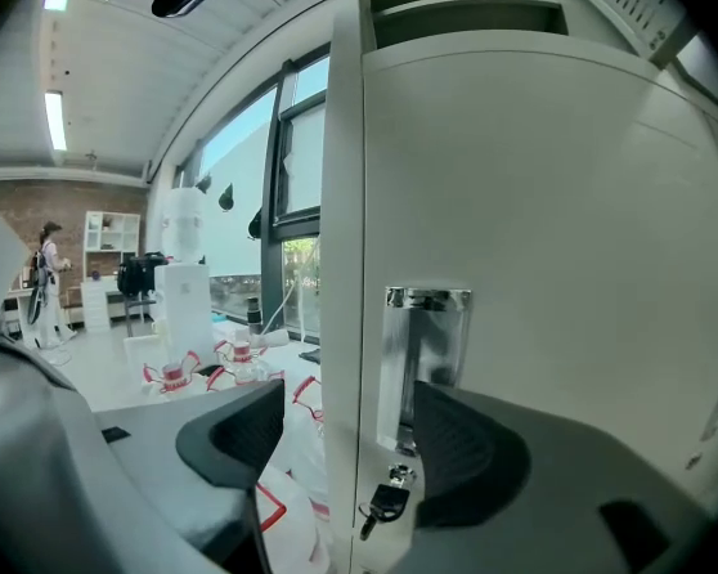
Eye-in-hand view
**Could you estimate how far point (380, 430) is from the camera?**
Roughly 10.7 cm

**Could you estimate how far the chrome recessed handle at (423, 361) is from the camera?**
Roughly 9.6 cm

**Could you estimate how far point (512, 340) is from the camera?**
Roughly 7.7 cm

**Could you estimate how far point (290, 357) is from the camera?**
Roughly 88.0 cm

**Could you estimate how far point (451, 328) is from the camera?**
Roughly 8.8 cm

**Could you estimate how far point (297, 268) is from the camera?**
Roughly 113.5 cm

